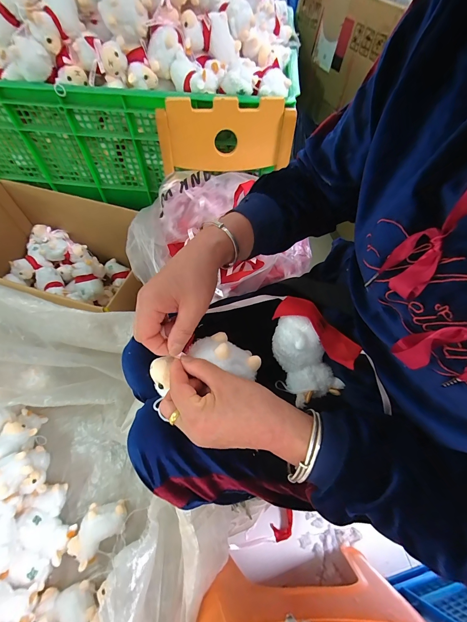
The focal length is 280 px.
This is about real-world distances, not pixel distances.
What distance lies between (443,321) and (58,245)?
3.105 ft

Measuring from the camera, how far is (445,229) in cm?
20.5

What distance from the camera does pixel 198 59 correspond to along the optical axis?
0.602 m

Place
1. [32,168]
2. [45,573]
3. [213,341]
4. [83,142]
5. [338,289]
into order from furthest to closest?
[32,168]
[83,142]
[45,573]
[338,289]
[213,341]

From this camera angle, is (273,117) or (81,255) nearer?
(273,117)

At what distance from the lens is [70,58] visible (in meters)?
0.559

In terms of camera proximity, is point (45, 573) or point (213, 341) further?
point (45, 573)

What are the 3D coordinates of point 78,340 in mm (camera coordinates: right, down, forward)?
(-362, 69, 648)

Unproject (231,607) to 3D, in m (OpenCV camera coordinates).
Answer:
(-0.004, 0.417, 0.390)

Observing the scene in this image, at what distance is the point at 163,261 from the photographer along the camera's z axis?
0.597 metres

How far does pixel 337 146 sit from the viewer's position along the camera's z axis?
1.043ft

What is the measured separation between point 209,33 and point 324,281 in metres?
0.602

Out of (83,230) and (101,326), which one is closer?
(101,326)

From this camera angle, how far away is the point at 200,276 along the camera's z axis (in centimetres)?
29.0

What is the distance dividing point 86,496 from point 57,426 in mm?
193

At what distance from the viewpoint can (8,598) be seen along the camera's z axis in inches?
19.68

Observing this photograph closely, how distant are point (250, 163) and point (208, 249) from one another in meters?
0.438

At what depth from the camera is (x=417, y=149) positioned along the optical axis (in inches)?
9.46

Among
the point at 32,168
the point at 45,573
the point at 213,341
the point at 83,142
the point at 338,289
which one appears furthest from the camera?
the point at 32,168

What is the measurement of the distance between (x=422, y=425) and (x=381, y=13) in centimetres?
89.1

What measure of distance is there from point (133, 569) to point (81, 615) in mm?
216

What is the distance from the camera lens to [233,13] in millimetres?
572

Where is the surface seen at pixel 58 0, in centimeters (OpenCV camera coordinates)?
(-33.4, -59.4, 52.9)
